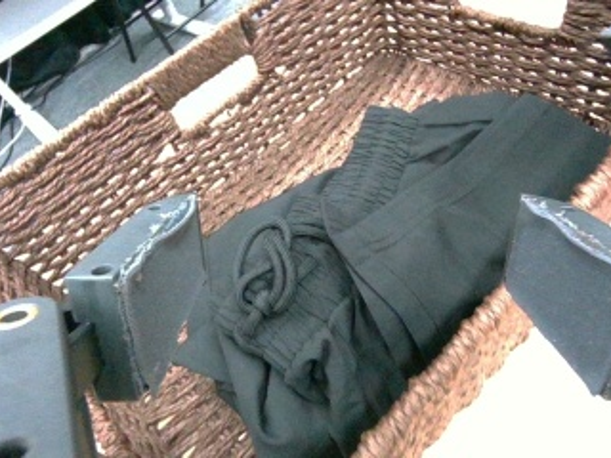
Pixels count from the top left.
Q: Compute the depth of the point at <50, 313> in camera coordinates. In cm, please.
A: 6.8 cm
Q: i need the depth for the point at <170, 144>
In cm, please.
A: 31.6 cm
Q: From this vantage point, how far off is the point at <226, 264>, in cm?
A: 28.0 cm
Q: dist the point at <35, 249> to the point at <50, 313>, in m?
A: 0.263 m
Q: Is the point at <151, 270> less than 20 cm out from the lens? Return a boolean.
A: True
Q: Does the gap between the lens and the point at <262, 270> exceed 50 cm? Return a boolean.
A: False
